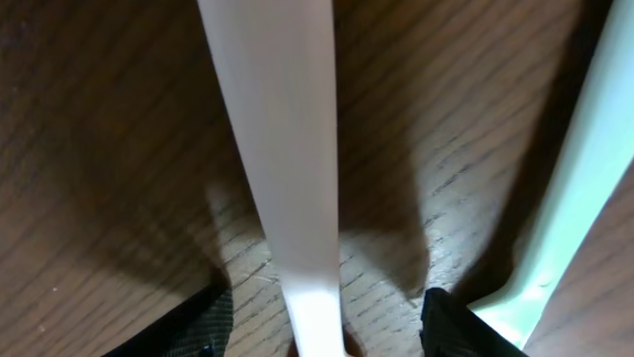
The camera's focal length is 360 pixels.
Verify: pixel (x=22, y=280) has smaller depth from the camera than pixel (x=240, y=132). Format: JSON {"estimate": false}
Let me know the depth of the white fork at pixel (x=279, y=151). Measure in mm. A rough figure will do. Format: JSON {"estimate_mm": 72}
how far apart pixel (x=240, y=132) and the white fork at pixel (x=279, y=151)
Measure in mm. A rough figure will do. Format: JSON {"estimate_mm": 8}
Depth of pixel (x=500, y=28) from the viewer in mm? A rough figure will do. Format: JSON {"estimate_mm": 69}
For pixel (x=141, y=106) and pixel (x=477, y=295), which is farther from the camera? Format: JSON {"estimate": "pixel (x=477, y=295)"}
Distance, pixel (x=500, y=28) to pixel (x=22, y=280) in mm? A rough figure will do. Format: JSON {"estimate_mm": 125}
What's the camera's distance to pixel (x=300, y=198) in mm? A rough figure will do. Format: JSON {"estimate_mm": 77}
